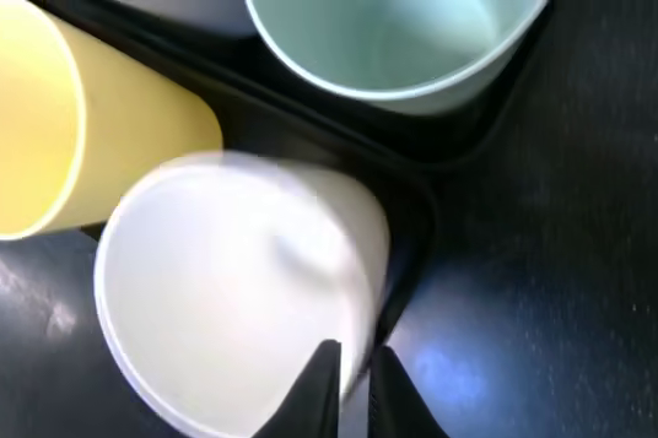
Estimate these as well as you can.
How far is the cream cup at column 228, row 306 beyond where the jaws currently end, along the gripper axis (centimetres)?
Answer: 2.2 centimetres
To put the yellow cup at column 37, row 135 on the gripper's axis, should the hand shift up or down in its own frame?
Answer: up
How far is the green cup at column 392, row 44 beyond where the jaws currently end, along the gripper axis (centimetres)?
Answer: 10.3 centimetres
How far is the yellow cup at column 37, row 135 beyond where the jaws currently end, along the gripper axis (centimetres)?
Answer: 7.3 centimetres
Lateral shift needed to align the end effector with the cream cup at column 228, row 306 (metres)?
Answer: 0.039 metres to the left
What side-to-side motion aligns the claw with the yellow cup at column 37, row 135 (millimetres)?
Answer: 121 millimetres to the left
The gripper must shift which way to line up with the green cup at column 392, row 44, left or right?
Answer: right
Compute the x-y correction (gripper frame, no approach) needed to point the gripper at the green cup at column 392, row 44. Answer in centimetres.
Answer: 1.3 centimetres to the right; 6.1 centimetres up
